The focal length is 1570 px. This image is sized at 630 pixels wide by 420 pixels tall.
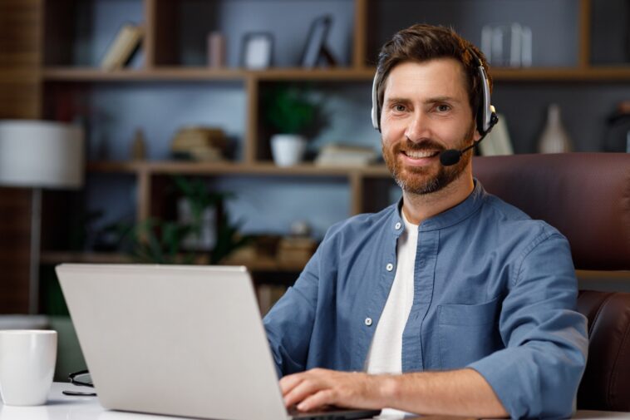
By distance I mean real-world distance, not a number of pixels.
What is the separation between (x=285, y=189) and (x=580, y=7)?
1.61m

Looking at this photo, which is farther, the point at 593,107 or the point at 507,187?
the point at 593,107

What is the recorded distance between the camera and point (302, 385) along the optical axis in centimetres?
188

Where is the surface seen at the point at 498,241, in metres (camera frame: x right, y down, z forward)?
(0.29, 0.05, 2.46)

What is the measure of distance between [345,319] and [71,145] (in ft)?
13.6

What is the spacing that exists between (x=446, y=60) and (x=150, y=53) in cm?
431

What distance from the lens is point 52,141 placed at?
21.4ft

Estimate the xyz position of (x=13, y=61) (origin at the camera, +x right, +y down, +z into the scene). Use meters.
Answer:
(-1.35, -0.66, 7.03)

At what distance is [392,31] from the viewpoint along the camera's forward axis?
270 inches

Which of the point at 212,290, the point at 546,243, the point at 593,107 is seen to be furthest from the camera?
the point at 593,107

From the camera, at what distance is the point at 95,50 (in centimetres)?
734

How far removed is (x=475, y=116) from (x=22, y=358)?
0.95 metres

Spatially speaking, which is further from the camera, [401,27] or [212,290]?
[401,27]

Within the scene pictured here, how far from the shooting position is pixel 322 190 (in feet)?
23.1

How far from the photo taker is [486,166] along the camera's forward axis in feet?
9.31

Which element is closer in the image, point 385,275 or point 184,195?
point 385,275

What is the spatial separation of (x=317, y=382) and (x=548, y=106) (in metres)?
4.92

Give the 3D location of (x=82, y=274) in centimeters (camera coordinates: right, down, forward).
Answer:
(-28, 8, 189)

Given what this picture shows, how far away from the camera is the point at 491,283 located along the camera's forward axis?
2.40 metres

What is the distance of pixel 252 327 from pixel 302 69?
4.97m

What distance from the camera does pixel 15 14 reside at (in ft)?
23.1

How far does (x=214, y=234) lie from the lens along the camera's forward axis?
698cm

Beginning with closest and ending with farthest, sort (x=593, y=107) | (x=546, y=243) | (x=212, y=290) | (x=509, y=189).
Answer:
(x=212, y=290), (x=546, y=243), (x=509, y=189), (x=593, y=107)
